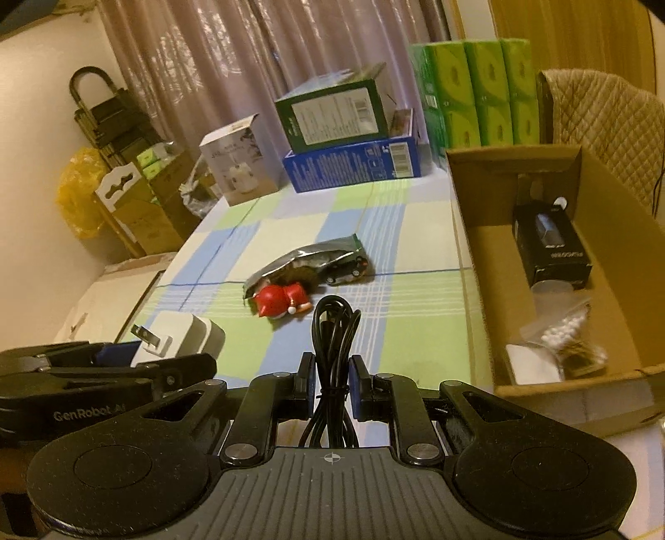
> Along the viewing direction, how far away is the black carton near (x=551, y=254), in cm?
29
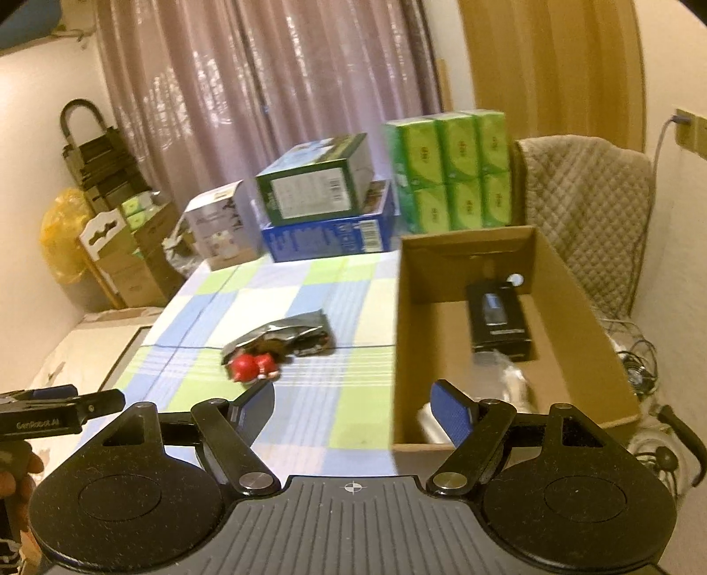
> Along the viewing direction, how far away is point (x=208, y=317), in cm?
66
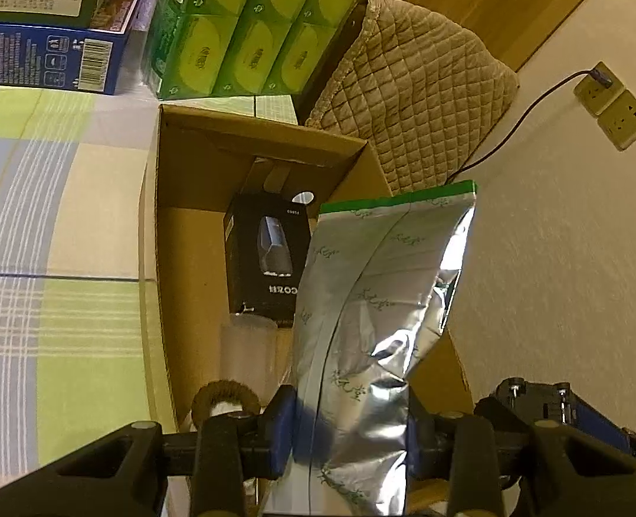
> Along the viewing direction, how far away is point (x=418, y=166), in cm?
92
